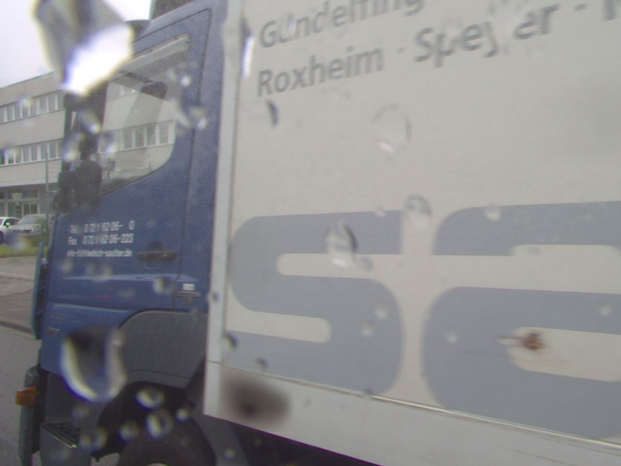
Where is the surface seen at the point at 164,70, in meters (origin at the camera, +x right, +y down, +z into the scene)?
(-0.74, -0.81, 2.76)

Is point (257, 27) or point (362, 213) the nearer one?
point (257, 27)

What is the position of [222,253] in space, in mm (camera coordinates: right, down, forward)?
(-312, 70, 1947)

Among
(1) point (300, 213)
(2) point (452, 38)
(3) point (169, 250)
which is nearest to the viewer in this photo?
(2) point (452, 38)

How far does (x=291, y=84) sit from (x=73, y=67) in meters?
1.61

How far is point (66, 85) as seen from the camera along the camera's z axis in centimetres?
244

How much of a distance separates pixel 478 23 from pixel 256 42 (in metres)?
0.62

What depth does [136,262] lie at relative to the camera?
230cm

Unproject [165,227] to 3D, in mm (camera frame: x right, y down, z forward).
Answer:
(-580, -23, 2192)

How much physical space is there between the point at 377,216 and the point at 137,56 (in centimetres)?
174

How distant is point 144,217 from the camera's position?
7.57 feet

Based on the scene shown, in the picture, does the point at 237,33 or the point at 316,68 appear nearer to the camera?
the point at 316,68

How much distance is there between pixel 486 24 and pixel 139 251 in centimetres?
165

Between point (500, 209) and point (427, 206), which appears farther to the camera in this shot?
point (427, 206)

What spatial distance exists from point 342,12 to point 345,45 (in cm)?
9

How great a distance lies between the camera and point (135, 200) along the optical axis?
92.6 inches

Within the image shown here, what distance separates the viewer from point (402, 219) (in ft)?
5.18

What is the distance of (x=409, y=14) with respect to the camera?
127 centimetres

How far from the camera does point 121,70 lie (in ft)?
9.02

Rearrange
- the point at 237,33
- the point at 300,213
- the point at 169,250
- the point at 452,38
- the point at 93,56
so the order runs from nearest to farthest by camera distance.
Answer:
the point at 452,38, the point at 300,213, the point at 237,33, the point at 169,250, the point at 93,56

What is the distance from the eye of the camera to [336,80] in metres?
1.37

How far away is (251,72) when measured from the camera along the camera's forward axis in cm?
148

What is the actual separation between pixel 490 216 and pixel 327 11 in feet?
2.03
